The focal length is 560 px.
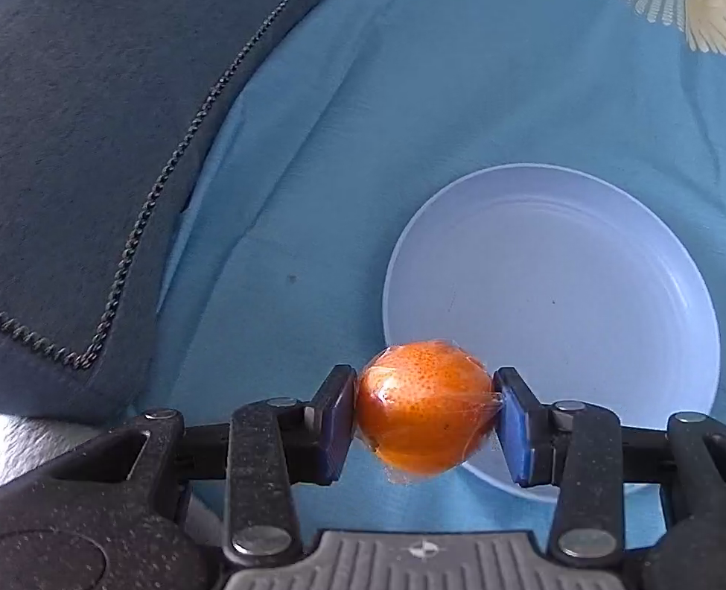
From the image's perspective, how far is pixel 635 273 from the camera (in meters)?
0.31

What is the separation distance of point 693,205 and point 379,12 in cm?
28.3

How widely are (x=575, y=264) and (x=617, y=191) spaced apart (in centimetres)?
5.5

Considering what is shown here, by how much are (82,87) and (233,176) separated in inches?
5.16

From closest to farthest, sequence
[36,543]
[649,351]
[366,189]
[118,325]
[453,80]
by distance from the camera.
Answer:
[36,543], [118,325], [649,351], [366,189], [453,80]

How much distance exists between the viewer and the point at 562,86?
0.38 meters

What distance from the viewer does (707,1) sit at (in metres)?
0.43

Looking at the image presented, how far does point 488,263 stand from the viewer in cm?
30.7

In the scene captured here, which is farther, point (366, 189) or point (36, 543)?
point (366, 189)

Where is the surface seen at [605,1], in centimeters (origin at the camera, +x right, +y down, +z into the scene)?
(22.0, -27.0, 42.4)

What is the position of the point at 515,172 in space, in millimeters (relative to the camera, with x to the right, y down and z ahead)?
(90, -73, 316)

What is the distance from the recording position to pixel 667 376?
28.1cm

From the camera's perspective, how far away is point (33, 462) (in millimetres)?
204

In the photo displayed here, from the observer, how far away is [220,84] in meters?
0.32

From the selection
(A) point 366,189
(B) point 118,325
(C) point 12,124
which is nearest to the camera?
(C) point 12,124

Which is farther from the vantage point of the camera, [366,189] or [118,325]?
[366,189]

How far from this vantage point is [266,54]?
14.08 inches

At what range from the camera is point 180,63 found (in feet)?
0.86

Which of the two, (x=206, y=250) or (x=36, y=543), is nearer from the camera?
(x=36, y=543)

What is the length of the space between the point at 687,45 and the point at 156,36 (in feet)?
1.46

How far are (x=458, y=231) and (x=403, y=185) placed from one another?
0.05 m

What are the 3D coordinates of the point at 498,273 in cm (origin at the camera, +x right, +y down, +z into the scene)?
(7.6, -1.2, 30.6)
